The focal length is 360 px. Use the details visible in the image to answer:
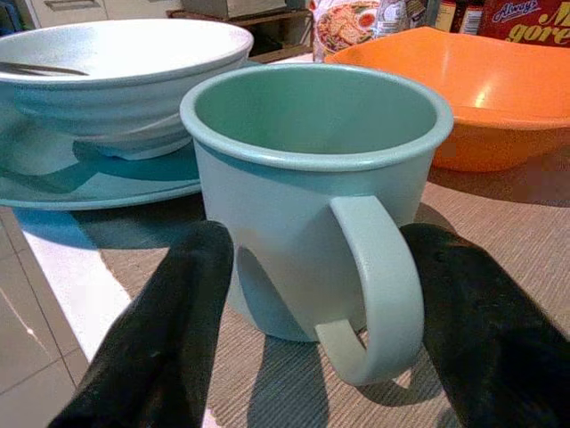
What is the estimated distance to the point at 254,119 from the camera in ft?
0.480

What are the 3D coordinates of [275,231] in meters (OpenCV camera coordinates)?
(-0.002, 0.006, 0.098)

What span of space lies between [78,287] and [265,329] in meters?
0.087

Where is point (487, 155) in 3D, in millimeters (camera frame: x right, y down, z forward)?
(110, -29, 194)

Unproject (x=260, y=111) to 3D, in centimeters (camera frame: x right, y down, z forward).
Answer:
(-1.0, -3.9, 14.6)

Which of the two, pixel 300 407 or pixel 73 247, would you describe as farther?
pixel 73 247

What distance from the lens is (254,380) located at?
0.122 meters

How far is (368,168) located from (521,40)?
30.6 centimetres

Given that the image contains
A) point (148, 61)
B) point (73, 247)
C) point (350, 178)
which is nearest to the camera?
point (350, 178)

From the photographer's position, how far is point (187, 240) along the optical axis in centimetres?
9.2

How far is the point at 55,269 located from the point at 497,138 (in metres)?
0.216

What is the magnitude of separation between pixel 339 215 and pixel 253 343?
2.89 inches

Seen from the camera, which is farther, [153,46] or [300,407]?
[153,46]

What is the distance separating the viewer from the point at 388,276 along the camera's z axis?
6.8 centimetres

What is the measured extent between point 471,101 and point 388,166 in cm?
24.4

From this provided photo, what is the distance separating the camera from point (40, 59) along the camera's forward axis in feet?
0.791

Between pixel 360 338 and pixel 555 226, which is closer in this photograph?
pixel 360 338

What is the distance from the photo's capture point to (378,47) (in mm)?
290

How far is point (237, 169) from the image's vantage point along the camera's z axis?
91 mm

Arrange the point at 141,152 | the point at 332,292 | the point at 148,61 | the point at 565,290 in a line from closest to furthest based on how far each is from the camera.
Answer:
1. the point at 332,292
2. the point at 565,290
3. the point at 141,152
4. the point at 148,61

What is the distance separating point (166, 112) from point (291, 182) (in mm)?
123

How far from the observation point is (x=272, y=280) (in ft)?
0.367

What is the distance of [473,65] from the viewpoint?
288mm
